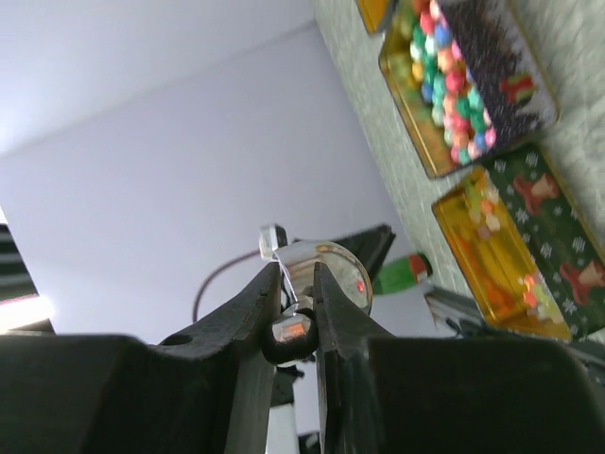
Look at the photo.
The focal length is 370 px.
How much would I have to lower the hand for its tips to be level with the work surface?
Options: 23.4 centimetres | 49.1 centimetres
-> 23.4 centimetres
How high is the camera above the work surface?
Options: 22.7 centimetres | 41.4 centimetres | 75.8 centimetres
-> 22.7 centimetres
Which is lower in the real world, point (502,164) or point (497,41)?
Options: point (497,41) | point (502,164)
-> point (497,41)
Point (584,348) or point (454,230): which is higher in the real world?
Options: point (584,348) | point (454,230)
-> point (454,230)
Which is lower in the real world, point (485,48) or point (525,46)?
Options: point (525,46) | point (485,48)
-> point (525,46)
